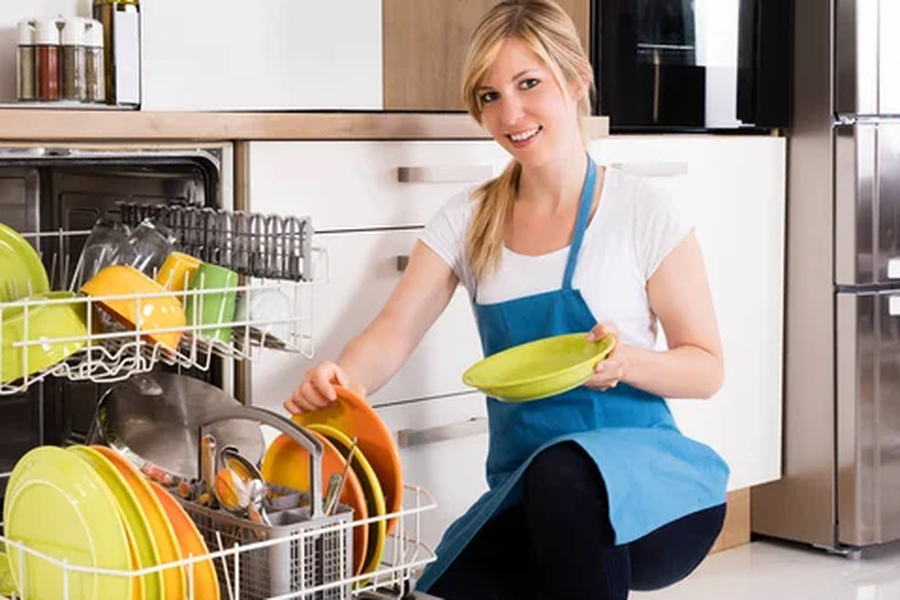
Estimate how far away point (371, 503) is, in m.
1.592
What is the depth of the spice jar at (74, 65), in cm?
216.8
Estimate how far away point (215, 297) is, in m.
1.610
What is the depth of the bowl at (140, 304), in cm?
151.9
